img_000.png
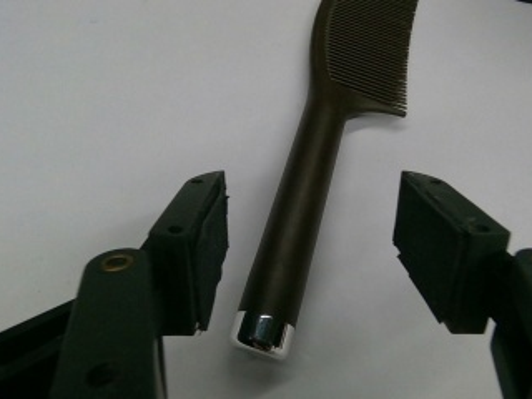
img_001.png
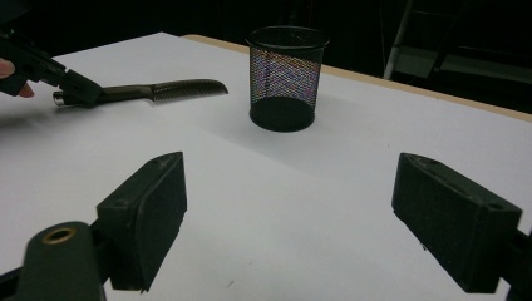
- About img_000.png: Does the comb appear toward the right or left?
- Right.
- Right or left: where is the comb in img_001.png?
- Left.
